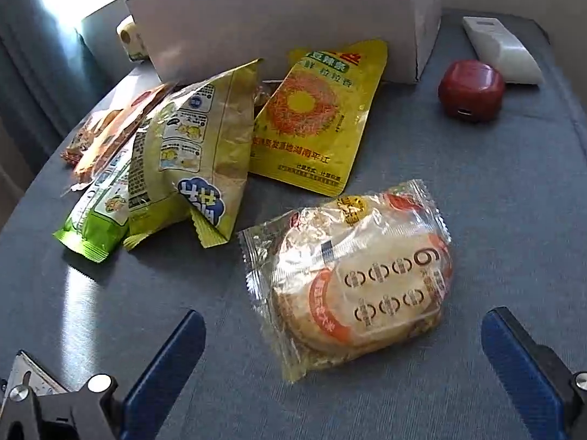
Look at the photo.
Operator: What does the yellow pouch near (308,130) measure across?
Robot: 6.0 cm
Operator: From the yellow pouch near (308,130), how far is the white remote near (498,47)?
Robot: 17.6 cm
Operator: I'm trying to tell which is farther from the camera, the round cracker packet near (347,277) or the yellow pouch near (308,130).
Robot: the yellow pouch
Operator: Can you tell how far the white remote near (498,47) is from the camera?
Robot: 22.8 cm
